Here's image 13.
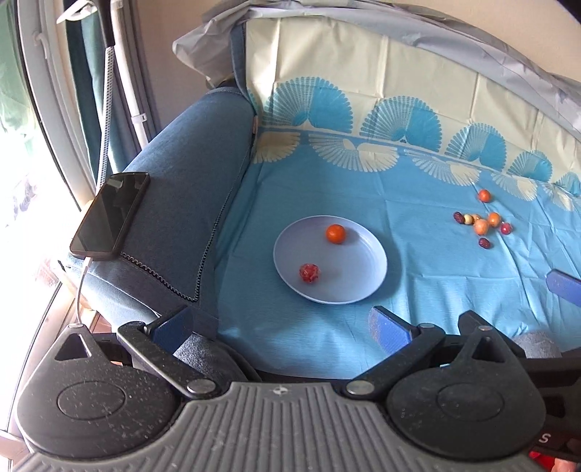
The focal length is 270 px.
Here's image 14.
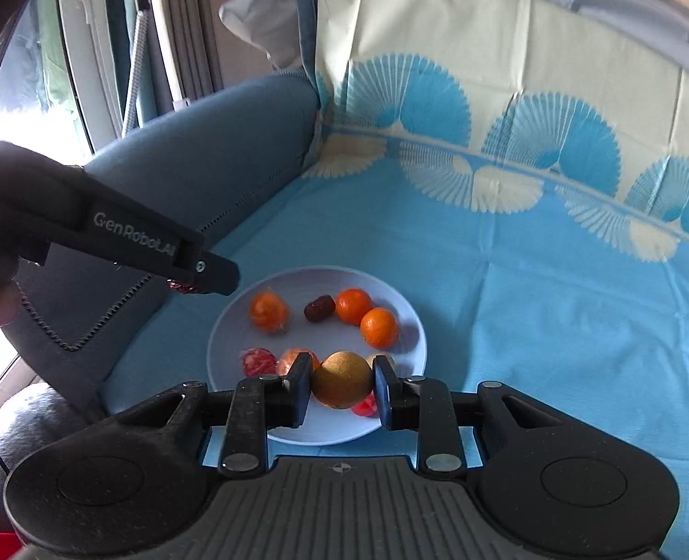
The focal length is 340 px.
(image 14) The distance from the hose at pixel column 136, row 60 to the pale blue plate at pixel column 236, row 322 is 0.660 meters.
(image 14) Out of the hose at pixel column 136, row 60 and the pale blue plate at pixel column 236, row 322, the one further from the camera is the hose.
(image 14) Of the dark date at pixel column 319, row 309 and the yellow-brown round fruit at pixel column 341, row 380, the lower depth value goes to the yellow-brown round fruit.
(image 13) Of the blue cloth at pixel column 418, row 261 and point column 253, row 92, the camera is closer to the blue cloth at pixel column 418, row 261.
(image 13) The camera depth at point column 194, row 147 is 0.460 meters.
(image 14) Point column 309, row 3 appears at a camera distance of 0.514 meters.
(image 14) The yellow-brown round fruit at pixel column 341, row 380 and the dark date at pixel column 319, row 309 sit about 0.216 meters from each other.
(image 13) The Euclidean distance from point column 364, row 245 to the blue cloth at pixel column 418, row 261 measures 0.111 meters.
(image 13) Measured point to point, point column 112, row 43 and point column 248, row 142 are 0.510 meters apart.
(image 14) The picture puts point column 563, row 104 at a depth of 0.439 meters.
